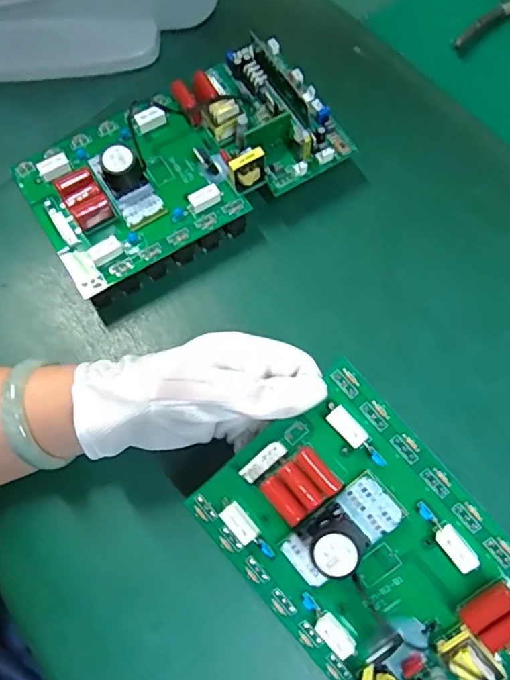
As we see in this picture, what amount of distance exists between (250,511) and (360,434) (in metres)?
0.079

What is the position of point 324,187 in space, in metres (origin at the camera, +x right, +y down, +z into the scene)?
(0.056, -0.119, 0.438)

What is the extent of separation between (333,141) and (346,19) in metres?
0.163

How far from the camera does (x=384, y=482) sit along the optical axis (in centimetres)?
26.9

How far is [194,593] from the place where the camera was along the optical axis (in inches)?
12.64

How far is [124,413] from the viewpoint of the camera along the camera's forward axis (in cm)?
28.0

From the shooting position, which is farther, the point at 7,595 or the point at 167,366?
the point at 7,595

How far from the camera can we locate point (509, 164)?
0.449m

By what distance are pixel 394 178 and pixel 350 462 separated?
0.857 feet

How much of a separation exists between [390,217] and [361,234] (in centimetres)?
2.8

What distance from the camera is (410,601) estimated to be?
26.4cm

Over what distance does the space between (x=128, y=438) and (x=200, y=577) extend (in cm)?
10.8

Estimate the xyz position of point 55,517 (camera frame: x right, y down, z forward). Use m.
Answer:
(-0.136, 0.122, 0.346)

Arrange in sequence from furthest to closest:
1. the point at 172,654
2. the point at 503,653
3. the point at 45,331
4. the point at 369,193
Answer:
the point at 369,193 > the point at 45,331 > the point at 172,654 > the point at 503,653

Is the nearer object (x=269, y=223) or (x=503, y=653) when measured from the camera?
(x=503, y=653)

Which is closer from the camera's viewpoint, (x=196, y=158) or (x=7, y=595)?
(x=7, y=595)

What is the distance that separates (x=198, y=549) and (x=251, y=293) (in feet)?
0.630

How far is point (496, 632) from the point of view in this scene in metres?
0.235

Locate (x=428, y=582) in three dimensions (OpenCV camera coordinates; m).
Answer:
(0.091, 0.128, 0.261)

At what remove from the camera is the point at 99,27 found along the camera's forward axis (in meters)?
0.473

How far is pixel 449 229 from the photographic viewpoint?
42.3 cm

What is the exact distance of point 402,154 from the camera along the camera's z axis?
0.446 meters

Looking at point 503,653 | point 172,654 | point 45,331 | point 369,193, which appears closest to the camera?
point 503,653
